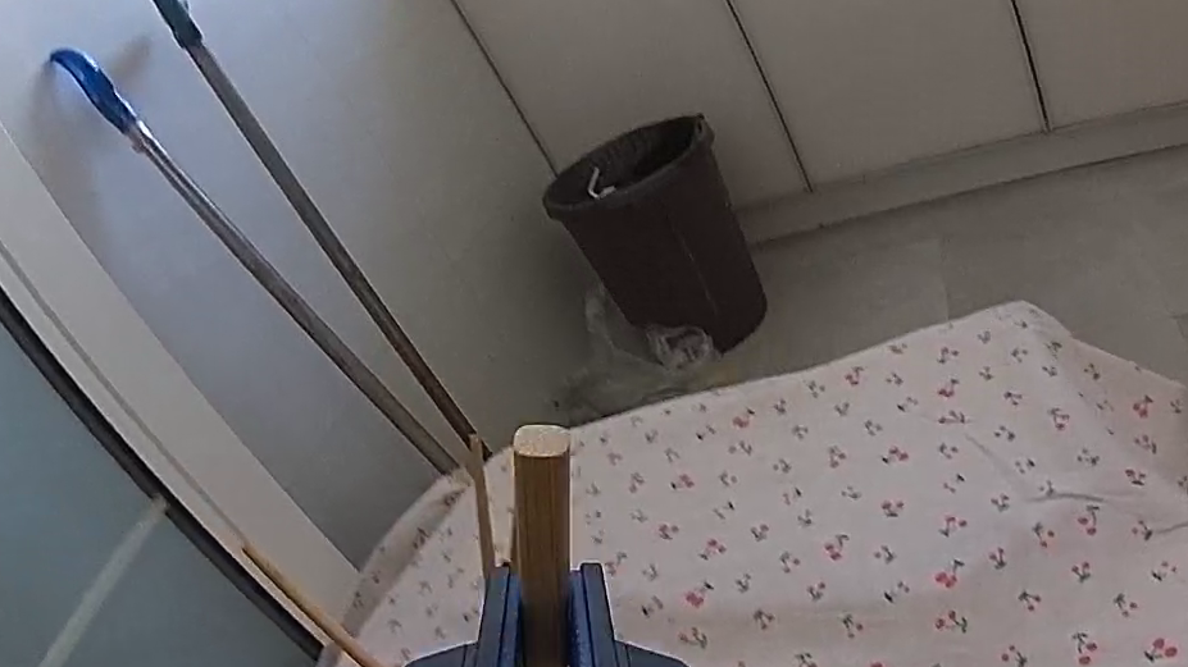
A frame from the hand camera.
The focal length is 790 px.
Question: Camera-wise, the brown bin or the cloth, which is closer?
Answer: The cloth is in front.

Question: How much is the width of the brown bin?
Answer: 213 mm wide.

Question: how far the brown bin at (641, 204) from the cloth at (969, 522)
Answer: Around 688 mm, point to point.

